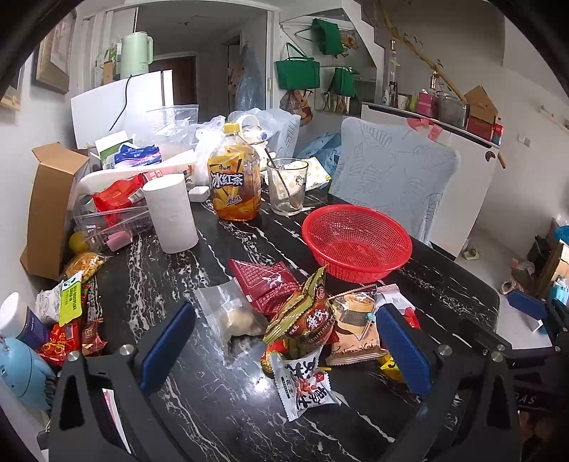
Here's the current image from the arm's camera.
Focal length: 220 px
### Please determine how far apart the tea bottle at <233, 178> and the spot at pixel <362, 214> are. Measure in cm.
25.0

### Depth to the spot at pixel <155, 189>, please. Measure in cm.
28.9

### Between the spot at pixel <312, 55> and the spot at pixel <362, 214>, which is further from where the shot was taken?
spot at pixel <312, 55>

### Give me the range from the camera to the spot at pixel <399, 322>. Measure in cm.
8.6

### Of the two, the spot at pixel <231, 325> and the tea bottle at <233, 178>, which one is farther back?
tea bottle at <233, 178>

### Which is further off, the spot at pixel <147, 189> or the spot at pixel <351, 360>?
spot at pixel <147, 189>

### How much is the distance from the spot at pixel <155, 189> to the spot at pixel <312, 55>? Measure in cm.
233.0

